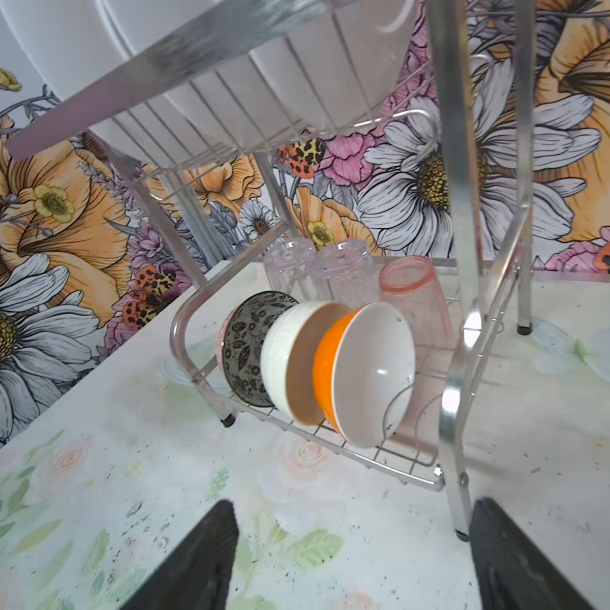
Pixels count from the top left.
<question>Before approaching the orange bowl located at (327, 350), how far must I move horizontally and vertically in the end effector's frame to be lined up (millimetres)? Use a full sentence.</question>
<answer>The alignment correction needed for the orange bowl located at (327, 350) in the gripper's frame is 17 mm left and 51 mm down.</answer>
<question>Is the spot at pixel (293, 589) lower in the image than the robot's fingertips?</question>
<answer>Yes.</answer>
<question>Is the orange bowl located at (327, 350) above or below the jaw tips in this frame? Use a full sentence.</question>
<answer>The orange bowl located at (327, 350) appears above the jaw tips in the frame.</answer>
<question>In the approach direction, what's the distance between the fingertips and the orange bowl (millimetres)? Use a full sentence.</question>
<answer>Along where the gripper points, the separation between its tips and the orange bowl is 168 mm.</answer>
